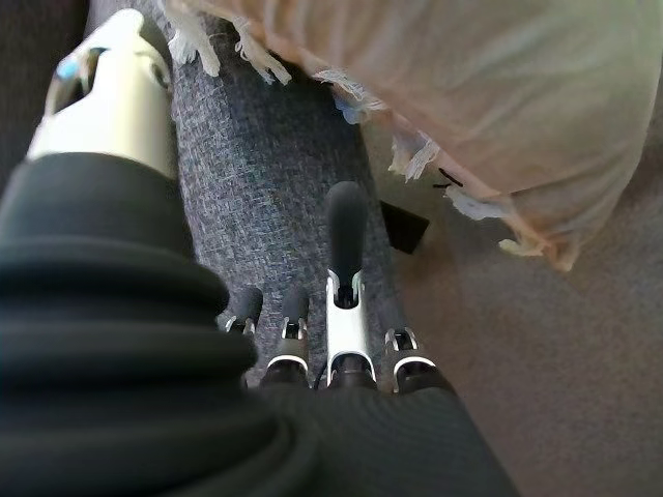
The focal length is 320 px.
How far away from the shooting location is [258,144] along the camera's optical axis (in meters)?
0.251

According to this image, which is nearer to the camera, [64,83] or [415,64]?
[64,83]

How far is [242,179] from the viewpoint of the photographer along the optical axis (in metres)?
0.251

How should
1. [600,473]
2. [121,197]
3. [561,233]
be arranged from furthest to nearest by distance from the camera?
[600,473] → [561,233] → [121,197]

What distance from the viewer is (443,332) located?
1.814 ft

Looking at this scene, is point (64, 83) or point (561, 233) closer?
point (64, 83)

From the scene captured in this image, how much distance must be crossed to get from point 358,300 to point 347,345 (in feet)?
0.061

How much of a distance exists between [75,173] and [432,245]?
1.813 ft

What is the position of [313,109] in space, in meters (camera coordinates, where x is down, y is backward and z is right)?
(-0.103, -0.286, 0.003)

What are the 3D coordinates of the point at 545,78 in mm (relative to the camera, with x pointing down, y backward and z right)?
(-95, -214, 154)

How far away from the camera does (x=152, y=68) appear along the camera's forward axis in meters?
0.072

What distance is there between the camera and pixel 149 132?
0.060m

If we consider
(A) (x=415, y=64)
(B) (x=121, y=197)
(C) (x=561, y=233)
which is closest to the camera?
(B) (x=121, y=197)

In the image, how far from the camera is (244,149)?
0.818 feet

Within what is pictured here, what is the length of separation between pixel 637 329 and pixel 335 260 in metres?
0.470

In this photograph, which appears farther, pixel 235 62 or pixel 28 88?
pixel 28 88

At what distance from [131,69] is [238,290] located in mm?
224

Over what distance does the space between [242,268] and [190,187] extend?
3.59 inches

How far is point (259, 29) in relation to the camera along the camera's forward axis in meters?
0.216

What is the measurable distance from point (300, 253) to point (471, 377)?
0.456 m

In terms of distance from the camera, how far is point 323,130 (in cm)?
29.0

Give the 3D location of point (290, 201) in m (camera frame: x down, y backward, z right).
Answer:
(-0.019, -0.254, -0.015)

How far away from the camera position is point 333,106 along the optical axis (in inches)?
11.95
